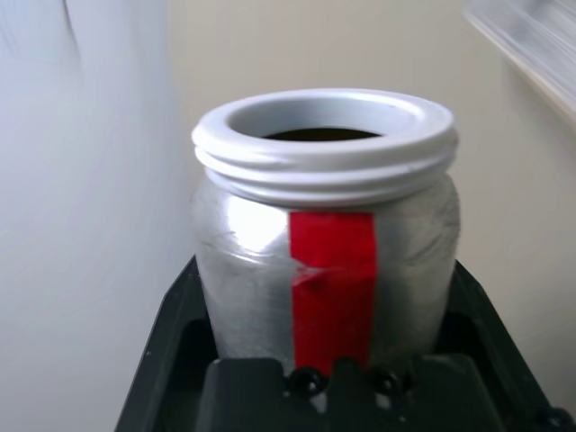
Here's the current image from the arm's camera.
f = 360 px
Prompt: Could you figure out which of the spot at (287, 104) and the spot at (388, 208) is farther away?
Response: spot at (287, 104)

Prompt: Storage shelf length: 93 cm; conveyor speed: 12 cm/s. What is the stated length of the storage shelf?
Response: The stated length of the storage shelf is 93 cm.

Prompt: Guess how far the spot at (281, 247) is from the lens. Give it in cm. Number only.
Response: 6.3

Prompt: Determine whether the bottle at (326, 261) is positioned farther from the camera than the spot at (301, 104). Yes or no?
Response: no

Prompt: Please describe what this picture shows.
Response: The picture shows a silvery container with a white threaded rim and a vertical red stripe, positioned at a black gripper in front of a pale, blurred background.

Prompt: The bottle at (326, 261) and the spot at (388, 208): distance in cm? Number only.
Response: 1.5

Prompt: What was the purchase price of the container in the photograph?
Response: The price of the container cannot be determined from the photograph.

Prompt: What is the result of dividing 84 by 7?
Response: The result is 12.

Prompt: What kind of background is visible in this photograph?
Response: The background consists of plain, pale surfaces that are out of focus.

